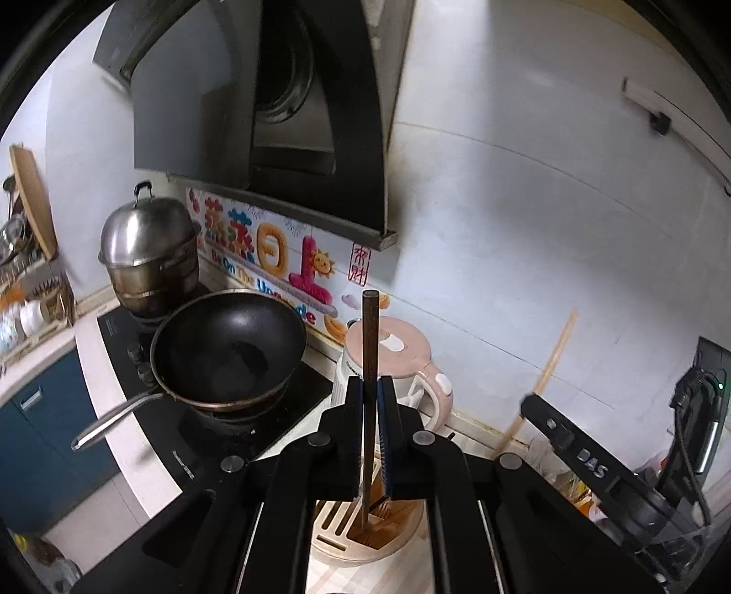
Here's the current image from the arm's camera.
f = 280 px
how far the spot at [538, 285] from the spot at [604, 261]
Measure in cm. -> That's roughly 11.2 cm.
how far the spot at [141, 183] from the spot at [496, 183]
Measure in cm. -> That's roughly 76.2 cm.
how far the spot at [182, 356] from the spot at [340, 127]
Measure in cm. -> That's roughly 51.0 cm.
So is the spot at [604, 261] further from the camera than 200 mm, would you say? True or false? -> True
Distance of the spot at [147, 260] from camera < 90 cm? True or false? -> True
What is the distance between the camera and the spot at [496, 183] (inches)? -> It's roughly 13.0 in from the lens.
